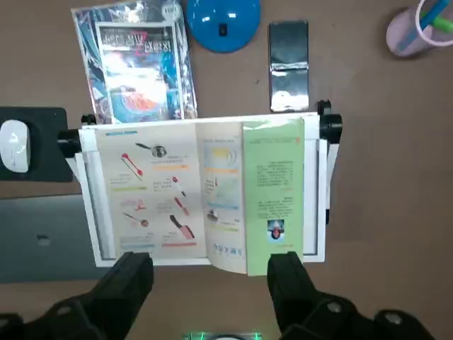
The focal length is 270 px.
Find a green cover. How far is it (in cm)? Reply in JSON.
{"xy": [272, 145], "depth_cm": 39.0}
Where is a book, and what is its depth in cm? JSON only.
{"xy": [208, 190], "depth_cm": 43.9}
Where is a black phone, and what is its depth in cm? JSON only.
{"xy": [288, 35], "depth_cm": 51.6}
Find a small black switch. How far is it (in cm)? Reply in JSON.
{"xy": [222, 26], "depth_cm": 49.0}
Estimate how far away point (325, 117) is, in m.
0.43
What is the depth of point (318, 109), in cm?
54.4
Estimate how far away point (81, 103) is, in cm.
56.6
